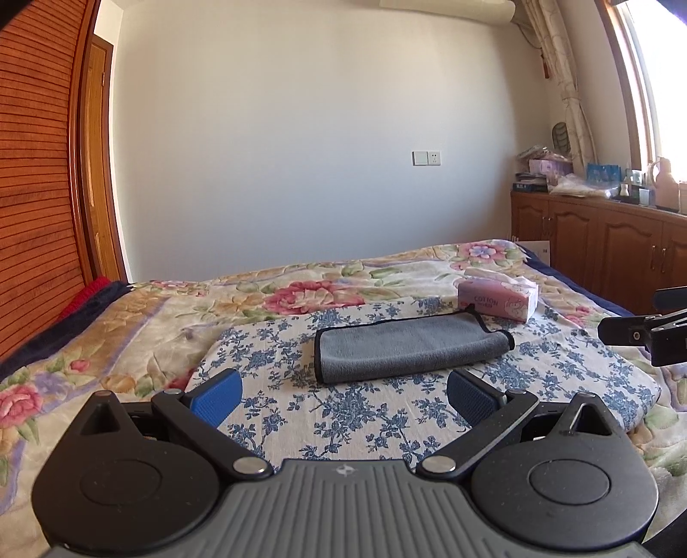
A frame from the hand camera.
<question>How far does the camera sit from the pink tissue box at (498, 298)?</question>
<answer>Close to 0.57 m.</answer>
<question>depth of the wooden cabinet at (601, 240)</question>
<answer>It's roughly 1.10 m from the lens.</answer>
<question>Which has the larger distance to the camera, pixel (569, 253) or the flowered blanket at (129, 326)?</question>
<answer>That would be pixel (569, 253).</answer>
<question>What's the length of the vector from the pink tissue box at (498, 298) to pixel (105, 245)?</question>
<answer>Looks like 1.98 m.</answer>
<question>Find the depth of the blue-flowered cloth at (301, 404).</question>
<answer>Its depth is about 0.38 m.</answer>
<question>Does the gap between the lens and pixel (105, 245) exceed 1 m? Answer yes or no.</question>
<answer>yes</answer>
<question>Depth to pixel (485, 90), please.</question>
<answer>I'd estimate 1.58 m.</answer>
